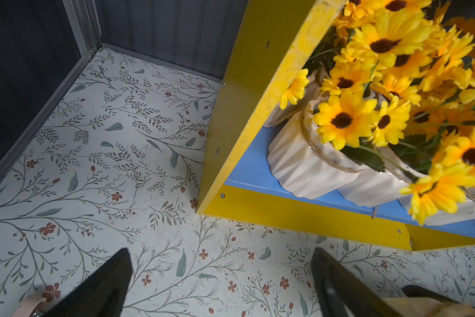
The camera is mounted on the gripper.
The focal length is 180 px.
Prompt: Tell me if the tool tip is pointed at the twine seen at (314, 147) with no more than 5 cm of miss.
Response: No

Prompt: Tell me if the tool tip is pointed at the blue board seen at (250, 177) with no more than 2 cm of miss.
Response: No

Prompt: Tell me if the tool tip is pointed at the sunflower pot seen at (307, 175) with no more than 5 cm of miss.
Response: No

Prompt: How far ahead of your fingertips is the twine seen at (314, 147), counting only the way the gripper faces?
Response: 9.8 cm in the pointing direction.

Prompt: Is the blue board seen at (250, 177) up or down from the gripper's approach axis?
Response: Go down.

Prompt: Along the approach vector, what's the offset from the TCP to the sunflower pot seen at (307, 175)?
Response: Close to 10.1 cm.

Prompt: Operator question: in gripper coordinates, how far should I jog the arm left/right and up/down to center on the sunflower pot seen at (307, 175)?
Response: Move 9.2 cm right and 2.1 cm down.

